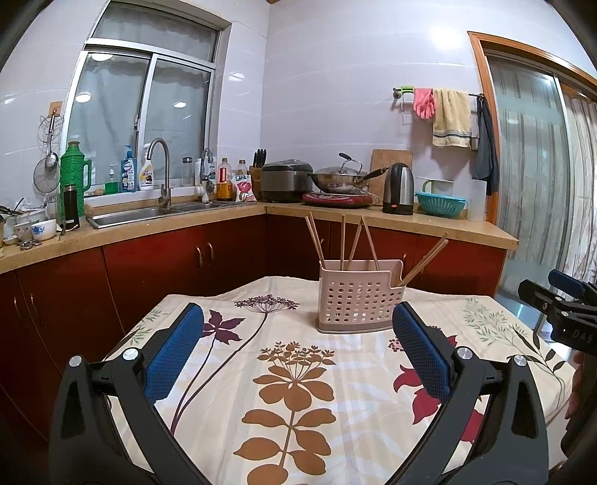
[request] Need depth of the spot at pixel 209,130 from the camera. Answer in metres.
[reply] about 1.466m
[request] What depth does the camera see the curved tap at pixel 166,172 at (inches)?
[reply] about 41.8in
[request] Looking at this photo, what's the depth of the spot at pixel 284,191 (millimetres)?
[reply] about 1218mm
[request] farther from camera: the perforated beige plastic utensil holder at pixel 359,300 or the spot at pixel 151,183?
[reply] the spot at pixel 151,183
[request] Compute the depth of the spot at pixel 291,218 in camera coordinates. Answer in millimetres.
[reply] about 1061mm
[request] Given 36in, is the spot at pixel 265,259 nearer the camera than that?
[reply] no
